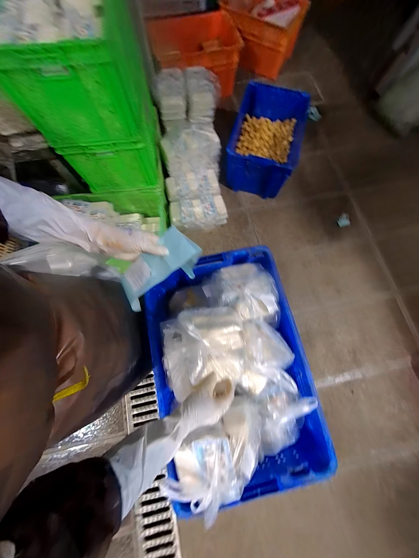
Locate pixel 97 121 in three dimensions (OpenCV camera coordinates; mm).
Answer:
(-438, -617, 698)

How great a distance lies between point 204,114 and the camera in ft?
3.94

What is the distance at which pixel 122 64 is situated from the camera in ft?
2.75

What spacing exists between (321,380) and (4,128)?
2.03 metres

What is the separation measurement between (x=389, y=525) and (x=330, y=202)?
1.98 m

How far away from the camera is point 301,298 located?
3.855ft

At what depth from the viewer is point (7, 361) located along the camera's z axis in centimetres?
13.4

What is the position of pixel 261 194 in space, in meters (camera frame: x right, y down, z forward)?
(0.383, -0.627, 1.316)

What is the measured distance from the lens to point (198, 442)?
406 millimetres

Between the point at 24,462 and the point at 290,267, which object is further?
the point at 290,267

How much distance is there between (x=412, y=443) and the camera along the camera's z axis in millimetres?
992

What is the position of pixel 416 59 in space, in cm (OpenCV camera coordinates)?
(149.5, -158.7, 128.5)

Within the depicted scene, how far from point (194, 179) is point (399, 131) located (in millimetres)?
1729

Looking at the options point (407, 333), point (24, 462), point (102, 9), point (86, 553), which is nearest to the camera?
point (24, 462)

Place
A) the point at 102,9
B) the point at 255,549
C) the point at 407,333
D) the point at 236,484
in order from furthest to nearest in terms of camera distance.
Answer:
the point at 407,333, the point at 255,549, the point at 102,9, the point at 236,484

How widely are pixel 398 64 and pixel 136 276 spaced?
2.43 meters

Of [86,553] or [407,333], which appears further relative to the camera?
[407,333]

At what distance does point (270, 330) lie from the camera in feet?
1.86

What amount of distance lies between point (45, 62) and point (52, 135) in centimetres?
25.4

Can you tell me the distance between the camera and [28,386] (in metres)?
0.15

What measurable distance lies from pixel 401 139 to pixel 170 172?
6.090 ft

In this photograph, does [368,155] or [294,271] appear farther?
[368,155]

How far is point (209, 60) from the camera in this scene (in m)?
1.28
